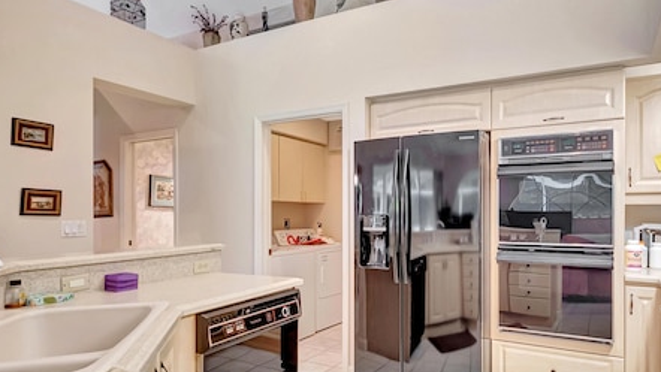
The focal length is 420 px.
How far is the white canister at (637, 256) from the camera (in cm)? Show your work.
Edges: (636, 240), (636, 269)
True span ≈ 17.9 cm
Apparent span = 269 − 240 = 29 px
Distance from the camera = focal length × true span / apparent span = 420 × 17.9 / 29 = 259.2 cm
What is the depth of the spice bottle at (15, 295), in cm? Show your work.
Edges: (15, 279), (15, 308)
True span ≈ 11.2 cm
Apparent span = 308 − 279 = 29 px
Distance from the camera = focal length × true span / apparent span = 420 × 11.2 / 29 = 162.2 cm
